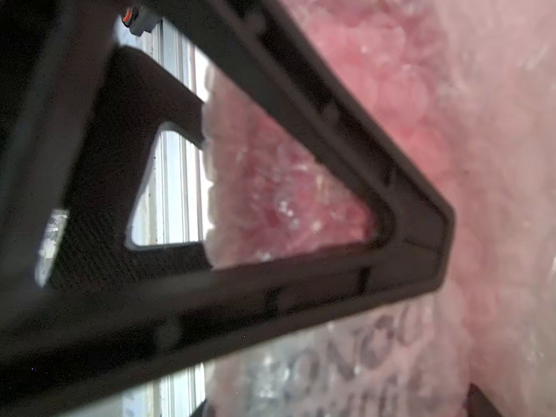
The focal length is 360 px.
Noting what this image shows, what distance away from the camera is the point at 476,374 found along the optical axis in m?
0.091

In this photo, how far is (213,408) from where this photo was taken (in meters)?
0.089

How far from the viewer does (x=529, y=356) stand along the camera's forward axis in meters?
0.081

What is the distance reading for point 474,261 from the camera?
93mm

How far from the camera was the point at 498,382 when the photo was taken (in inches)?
3.42
